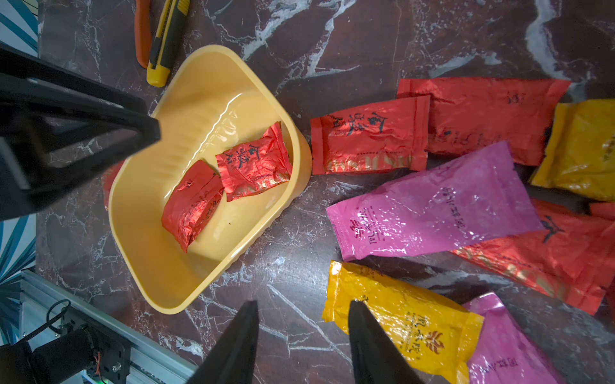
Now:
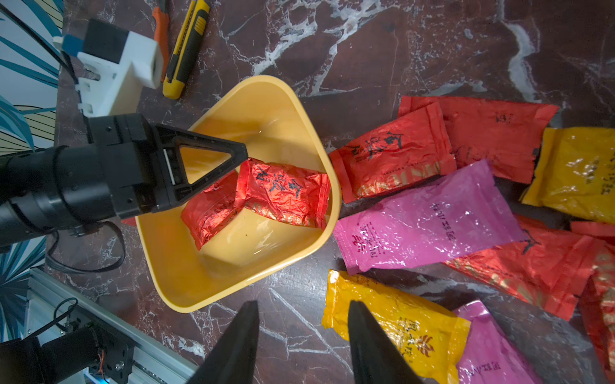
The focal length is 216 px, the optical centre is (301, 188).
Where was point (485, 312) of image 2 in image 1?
[500, 305]
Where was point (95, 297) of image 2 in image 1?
[89, 298]
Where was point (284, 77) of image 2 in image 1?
[276, 58]
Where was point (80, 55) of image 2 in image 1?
moved
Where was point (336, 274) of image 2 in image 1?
[339, 265]
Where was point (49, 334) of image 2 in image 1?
[44, 337]
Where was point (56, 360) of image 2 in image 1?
[49, 364]
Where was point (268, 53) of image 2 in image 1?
[258, 32]
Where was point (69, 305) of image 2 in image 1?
[62, 306]
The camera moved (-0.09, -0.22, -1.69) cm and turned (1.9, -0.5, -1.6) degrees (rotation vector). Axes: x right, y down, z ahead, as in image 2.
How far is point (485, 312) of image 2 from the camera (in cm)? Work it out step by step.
Match in image 1: (500, 305)
Lens distortion: small, but non-square pixels can throw off triangulation
Estimated depth ≈ 17.8 cm
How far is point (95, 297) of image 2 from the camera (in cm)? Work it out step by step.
Match in image 1: (89, 298)
Lens distortion: small, but non-square pixels can throw off triangulation
Estimated depth ≈ 41.9 cm
